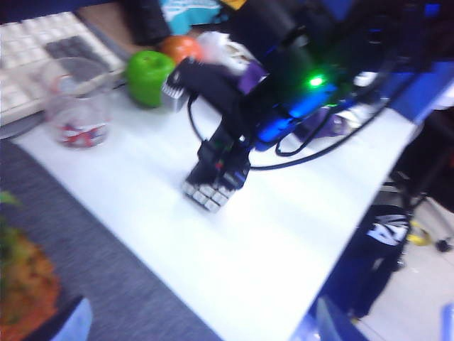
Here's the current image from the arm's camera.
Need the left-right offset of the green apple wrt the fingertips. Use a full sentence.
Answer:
To line the gripper up with the green apple, it needs to move 117 mm left.
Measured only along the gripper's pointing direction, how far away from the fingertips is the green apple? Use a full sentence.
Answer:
The axial distance from the jaws to the green apple is 418 mm.
